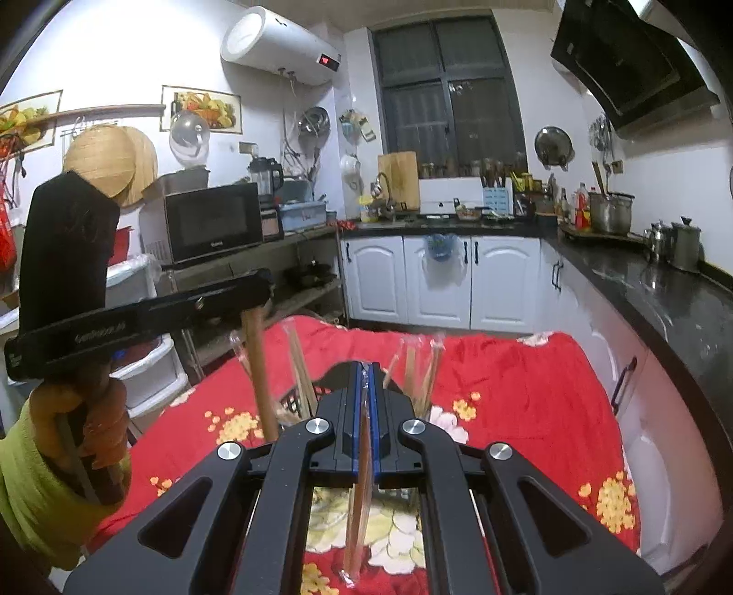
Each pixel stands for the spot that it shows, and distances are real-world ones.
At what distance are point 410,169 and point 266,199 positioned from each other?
47.41 inches

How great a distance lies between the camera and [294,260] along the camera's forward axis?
1.983 metres

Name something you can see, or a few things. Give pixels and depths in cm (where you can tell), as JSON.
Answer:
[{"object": "stick", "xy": [258, 365], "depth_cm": 15.1}, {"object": "green sleeve", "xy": [41, 480]}, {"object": "microwave", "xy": [211, 224], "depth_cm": 92.0}]

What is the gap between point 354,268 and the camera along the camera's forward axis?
186.4cm

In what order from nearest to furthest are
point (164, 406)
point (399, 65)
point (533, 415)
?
point (533, 415)
point (164, 406)
point (399, 65)

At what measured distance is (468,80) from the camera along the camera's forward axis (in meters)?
1.621

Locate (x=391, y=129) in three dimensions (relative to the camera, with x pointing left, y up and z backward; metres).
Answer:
(-0.232, 1.467, -2.069)

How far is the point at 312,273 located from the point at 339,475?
5.676 ft

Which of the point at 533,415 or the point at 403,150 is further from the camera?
the point at 403,150

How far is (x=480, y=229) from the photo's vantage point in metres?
1.438

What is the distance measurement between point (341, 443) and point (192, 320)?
3.59 inches

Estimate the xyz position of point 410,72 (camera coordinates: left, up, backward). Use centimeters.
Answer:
(-39.5, 197.0, -179.3)

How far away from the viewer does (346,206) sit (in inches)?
81.34

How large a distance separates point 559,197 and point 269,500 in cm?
214.0

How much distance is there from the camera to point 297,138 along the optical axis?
181.3 centimetres

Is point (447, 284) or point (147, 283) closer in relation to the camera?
point (147, 283)

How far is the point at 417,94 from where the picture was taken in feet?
6.160

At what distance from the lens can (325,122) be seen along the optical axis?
174.9cm
